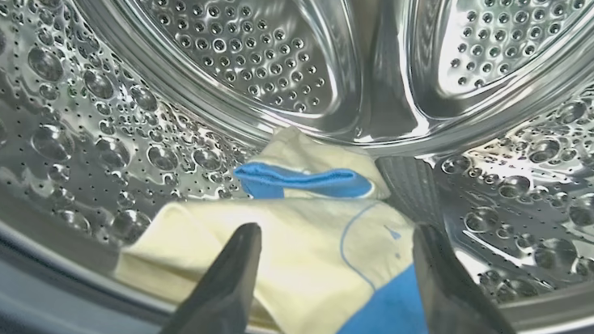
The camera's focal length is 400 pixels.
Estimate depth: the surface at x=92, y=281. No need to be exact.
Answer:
The surface at x=92, y=281 sits about 14 centimetres away.
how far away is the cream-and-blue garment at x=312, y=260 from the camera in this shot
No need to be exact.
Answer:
I'd estimate 16 centimetres.
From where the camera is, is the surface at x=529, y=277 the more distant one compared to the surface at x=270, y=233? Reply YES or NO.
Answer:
YES
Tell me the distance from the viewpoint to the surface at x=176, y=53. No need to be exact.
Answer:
Estimated at 37 centimetres.
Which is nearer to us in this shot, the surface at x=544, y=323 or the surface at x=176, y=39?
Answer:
The surface at x=544, y=323 is nearer.
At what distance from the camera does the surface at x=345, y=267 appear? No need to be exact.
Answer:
That's 16 centimetres.
